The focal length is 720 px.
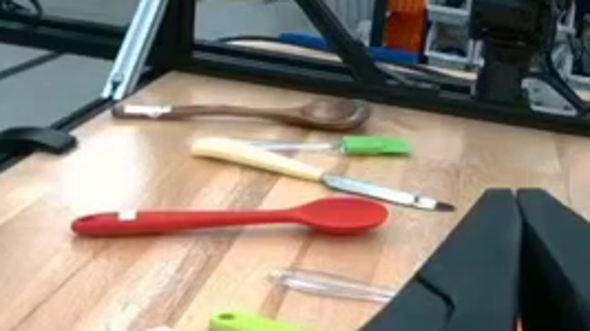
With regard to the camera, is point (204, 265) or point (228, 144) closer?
point (204, 265)

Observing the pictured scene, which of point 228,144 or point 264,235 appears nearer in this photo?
point 264,235

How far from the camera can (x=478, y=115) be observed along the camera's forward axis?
743mm

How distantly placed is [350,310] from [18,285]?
18.0cm

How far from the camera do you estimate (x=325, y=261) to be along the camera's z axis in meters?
0.474

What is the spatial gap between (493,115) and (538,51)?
3.28 inches

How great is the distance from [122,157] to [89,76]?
31.0 centimetres

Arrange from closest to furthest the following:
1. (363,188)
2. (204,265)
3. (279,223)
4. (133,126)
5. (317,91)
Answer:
(204,265), (279,223), (363,188), (133,126), (317,91)

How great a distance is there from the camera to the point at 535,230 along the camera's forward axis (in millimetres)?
86

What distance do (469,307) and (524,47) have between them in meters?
0.698

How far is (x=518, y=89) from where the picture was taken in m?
0.736

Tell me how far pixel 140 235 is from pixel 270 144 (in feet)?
0.602

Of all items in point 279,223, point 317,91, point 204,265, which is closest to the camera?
point 204,265

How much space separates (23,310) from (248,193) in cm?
18.5

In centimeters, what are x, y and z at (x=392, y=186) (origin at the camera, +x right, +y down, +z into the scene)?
(8.0, 1.7, 58.1)

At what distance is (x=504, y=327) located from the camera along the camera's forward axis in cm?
6.3

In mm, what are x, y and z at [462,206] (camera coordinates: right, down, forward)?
(133, 33, 555)

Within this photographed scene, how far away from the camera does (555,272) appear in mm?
77

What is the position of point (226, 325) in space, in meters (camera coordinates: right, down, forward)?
(-0.033, 0.083, 0.398)

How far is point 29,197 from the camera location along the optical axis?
0.527 meters

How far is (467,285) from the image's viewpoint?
7.1cm

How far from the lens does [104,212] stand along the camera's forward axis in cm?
49.3

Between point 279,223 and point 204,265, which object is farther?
point 279,223
